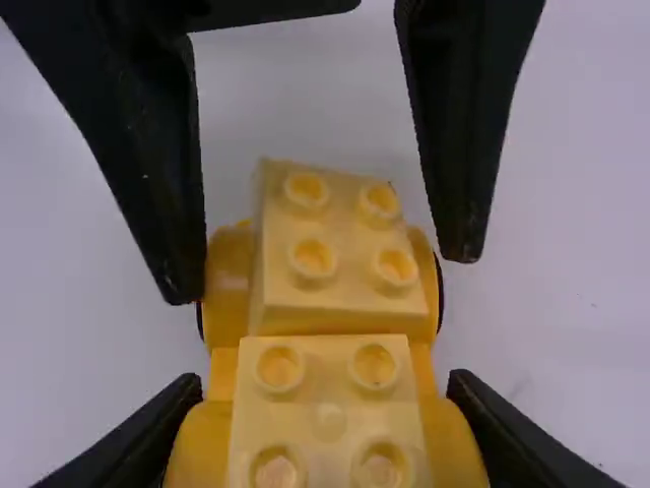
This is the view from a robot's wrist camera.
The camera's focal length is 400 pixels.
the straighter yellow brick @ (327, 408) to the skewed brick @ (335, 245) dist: 1.2 in
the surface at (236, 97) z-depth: 7.7 in
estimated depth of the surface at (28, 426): 4.0 in
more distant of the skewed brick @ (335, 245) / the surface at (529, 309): The surface at (529, 309)
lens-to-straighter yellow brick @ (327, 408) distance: 2.6 in
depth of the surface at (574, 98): 7.9 in
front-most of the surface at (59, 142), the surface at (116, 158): The surface at (116, 158)
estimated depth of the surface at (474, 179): 3.0 in
